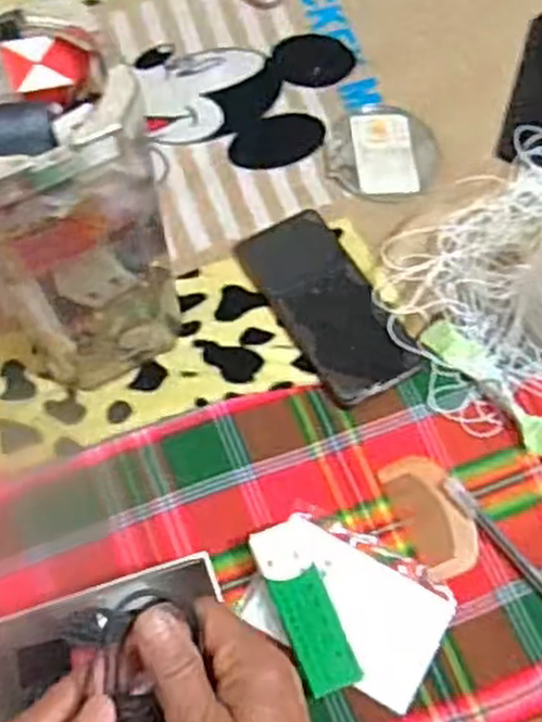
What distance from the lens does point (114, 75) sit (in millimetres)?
423

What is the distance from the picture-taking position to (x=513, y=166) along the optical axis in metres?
0.703

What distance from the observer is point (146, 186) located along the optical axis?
48.2 cm

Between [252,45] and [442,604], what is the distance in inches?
19.47

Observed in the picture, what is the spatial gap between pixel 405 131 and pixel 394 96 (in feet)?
0.136

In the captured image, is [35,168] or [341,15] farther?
[341,15]

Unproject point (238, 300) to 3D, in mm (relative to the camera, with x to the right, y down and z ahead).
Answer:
(-27, -48, 652)

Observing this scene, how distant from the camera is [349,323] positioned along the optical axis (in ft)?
2.098

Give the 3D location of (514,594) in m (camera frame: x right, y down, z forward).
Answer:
(0.163, 0.158, 0.581)

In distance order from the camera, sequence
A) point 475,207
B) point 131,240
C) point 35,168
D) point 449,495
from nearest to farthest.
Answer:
point 35,168 → point 131,240 → point 449,495 → point 475,207

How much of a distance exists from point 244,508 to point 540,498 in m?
0.212

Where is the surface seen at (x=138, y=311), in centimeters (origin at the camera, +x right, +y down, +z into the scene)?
(-9.4, -3.6, 57.7)

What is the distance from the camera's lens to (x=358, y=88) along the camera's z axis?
732 mm

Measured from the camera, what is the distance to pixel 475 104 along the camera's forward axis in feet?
2.401

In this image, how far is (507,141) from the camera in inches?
28.41

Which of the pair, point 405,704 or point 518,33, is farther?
point 518,33

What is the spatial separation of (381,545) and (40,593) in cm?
23.8

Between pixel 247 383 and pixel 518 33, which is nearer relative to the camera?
pixel 247 383

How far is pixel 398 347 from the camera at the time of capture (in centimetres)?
63.4

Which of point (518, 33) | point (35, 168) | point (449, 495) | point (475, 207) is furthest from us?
point (518, 33)

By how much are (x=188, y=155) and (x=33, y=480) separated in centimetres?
30.1

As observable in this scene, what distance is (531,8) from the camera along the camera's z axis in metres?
0.766

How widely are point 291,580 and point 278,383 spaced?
145 mm
